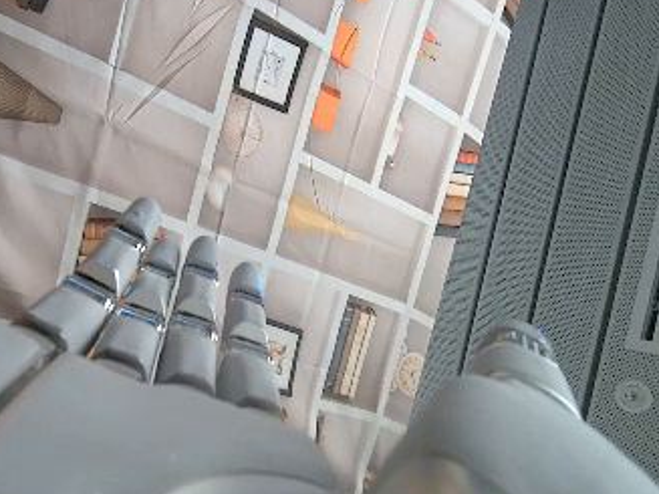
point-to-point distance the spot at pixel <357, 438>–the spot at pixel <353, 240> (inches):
13.6
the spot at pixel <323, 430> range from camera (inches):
31.8
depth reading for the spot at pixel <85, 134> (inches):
21.3
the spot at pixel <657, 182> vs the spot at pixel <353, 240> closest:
spot at pixel <353, 240>
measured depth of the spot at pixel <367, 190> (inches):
31.9
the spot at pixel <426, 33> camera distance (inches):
33.5
